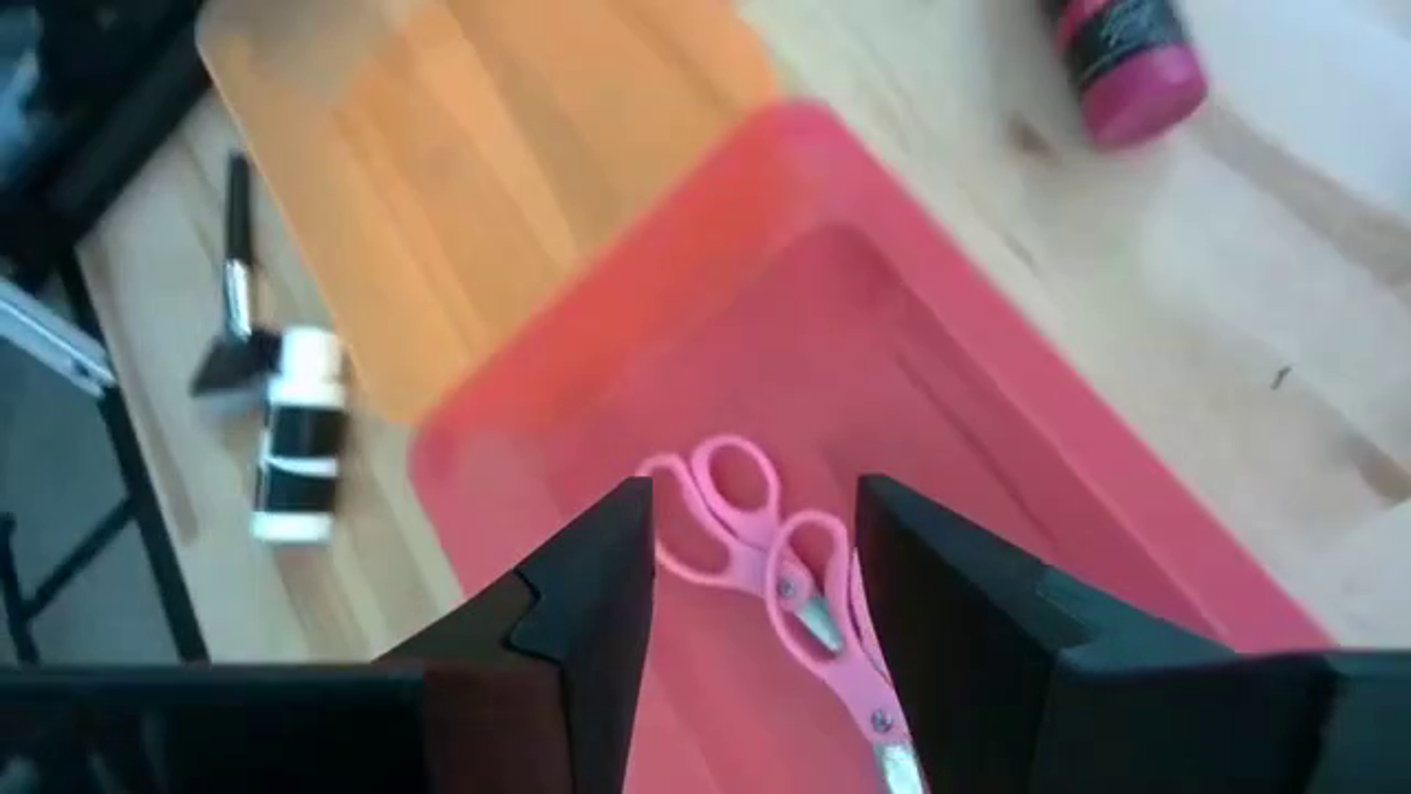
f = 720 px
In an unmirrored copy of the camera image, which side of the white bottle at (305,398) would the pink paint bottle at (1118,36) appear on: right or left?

right

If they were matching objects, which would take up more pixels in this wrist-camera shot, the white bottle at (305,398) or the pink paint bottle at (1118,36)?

the pink paint bottle

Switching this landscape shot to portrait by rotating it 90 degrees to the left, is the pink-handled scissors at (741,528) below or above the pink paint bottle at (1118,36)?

below

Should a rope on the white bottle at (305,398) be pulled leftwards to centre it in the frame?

no

